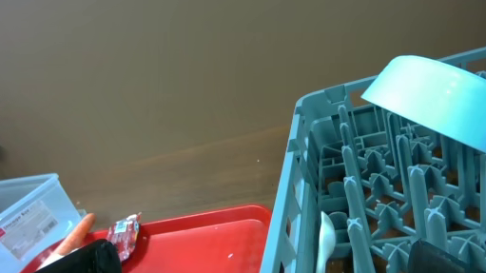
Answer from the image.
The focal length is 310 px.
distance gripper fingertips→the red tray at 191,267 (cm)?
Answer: 31
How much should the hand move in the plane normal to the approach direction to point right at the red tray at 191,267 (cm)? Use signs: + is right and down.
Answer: (-8, +22)
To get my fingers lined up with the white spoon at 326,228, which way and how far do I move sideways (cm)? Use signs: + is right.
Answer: +6
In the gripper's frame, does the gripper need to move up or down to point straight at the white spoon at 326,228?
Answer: down
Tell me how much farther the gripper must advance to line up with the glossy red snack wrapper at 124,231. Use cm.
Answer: 28
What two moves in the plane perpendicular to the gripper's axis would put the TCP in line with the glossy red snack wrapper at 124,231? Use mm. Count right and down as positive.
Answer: (-204, +236)
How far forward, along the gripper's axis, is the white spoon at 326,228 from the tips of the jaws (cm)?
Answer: 16
